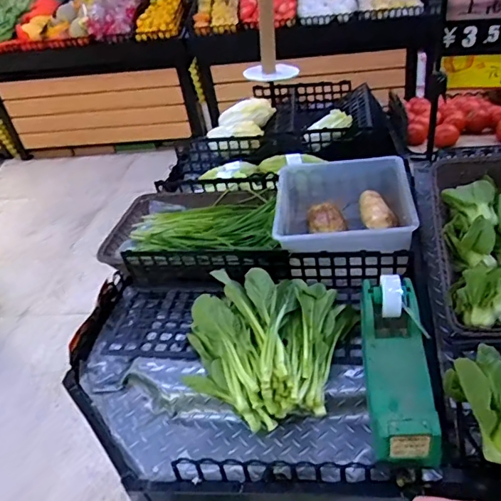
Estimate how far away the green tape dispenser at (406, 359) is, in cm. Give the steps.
Edges: (385, 275), (410, 463)
True size ~ 32.6 cm
Size in pixels = sqrt((410 - 385)**2 + (463 - 275)**2) = 190 px
Focal length ~ 490 px
Depth = focal length * true size / size in pixels = 490 * 32.6 / 190 = 84.1 cm
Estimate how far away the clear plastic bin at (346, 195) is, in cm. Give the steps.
Edges: (274, 208), (416, 208)
True size ~ 33.9 cm
Size in pixels = 416 - 274 = 142 px
Depth = focal length * true size / size in pixels = 490 * 33.9 / 142 = 117.0 cm
